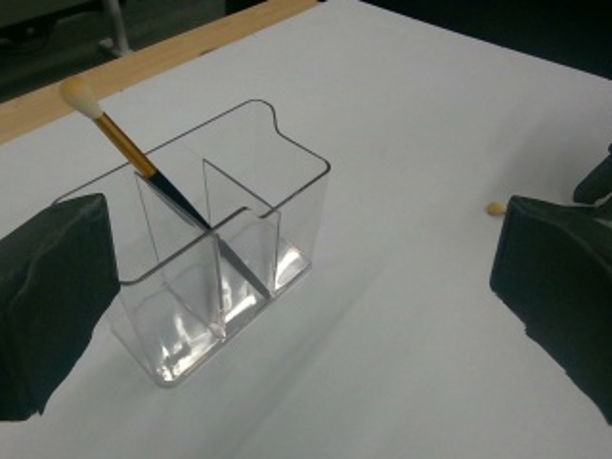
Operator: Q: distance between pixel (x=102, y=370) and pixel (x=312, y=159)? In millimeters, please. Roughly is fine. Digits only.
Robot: 168
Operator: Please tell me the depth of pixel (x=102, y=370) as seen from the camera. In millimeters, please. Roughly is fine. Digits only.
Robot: 226
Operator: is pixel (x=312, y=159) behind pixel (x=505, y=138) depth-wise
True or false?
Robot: false
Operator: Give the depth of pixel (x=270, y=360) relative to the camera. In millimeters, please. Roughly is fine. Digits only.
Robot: 241
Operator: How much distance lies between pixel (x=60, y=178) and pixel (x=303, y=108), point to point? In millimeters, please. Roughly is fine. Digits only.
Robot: 235
